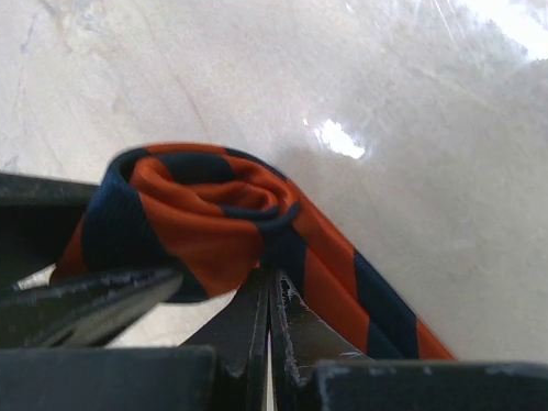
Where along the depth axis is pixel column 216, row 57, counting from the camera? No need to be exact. ~164 millimeters.
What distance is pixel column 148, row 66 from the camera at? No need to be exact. ~187 millimeters.
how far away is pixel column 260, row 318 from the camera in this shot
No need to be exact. ~96 millimeters.
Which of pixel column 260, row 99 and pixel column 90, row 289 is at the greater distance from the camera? Pixel column 260, row 99.
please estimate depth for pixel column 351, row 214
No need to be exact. ~138 millimeters.
